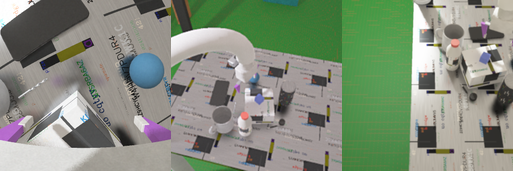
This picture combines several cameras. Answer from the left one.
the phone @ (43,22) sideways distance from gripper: 6.6 cm left
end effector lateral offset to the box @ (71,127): 1.4 cm left
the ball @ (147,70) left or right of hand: right
